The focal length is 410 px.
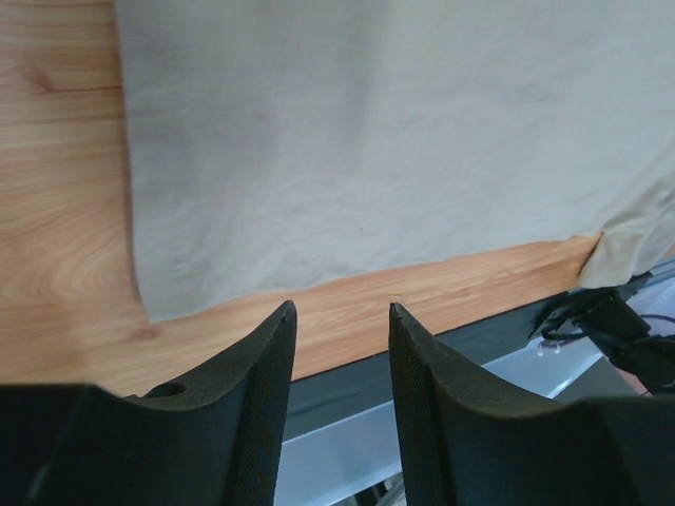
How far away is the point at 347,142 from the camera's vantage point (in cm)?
19.0

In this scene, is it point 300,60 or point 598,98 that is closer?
point 300,60

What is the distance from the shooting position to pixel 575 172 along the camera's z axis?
0.966 feet

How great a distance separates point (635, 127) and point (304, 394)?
1.089ft

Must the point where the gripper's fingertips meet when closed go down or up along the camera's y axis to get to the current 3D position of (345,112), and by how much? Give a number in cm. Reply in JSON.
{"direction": "up", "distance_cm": 8.3}

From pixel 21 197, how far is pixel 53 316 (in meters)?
0.07

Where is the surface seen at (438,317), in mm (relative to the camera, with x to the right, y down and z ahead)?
(86, 57, 378)

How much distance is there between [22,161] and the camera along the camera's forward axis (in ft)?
0.45

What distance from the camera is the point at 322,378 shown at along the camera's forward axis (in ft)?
1.18

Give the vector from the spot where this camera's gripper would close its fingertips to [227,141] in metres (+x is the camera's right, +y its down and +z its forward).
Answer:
(-0.046, -0.066, 0.015)

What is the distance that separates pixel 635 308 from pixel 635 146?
0.49 m

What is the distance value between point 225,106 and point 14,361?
0.17 m

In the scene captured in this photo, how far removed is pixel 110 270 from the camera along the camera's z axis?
18.6cm

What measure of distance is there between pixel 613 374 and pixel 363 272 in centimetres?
82.3

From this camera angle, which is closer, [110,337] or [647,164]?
[110,337]

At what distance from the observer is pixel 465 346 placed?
45.7 centimetres

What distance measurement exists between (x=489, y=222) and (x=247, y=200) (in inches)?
7.17

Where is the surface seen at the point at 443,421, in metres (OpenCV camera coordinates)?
(0.016, 0.027, 0.068)

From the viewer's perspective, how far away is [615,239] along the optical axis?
0.42 m

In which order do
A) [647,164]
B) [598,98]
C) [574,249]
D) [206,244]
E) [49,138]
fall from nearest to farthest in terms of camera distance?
[49,138] → [206,244] → [598,98] → [647,164] → [574,249]

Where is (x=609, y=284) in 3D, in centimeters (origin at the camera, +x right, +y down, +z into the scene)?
(30.5, 3.2, 47.0)

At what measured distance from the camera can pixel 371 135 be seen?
193mm

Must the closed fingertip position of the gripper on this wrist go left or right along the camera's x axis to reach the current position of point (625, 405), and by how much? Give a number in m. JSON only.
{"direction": "right", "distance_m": 0.024}

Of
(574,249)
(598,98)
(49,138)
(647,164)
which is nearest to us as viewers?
(49,138)

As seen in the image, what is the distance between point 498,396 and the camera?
7.2cm

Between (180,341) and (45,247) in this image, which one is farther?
(180,341)

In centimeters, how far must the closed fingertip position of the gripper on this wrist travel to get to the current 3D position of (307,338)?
16.4
